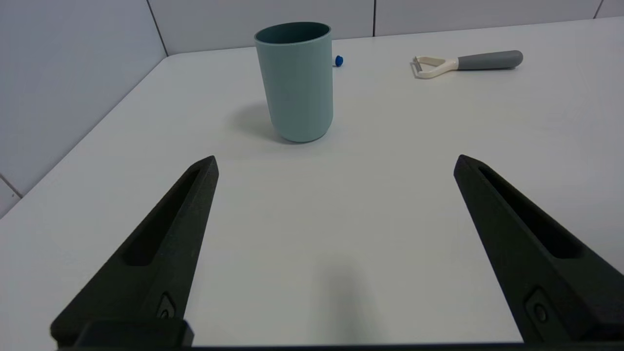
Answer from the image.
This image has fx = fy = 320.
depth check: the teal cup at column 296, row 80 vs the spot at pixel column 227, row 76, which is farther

the spot at pixel column 227, row 76

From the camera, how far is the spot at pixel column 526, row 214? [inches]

about 4 inches

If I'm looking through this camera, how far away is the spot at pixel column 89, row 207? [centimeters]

about 29 centimeters

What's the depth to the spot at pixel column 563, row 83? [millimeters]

about 396 millimeters

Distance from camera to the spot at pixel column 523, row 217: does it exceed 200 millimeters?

no

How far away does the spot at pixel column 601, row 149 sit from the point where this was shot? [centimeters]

about 29 centimeters

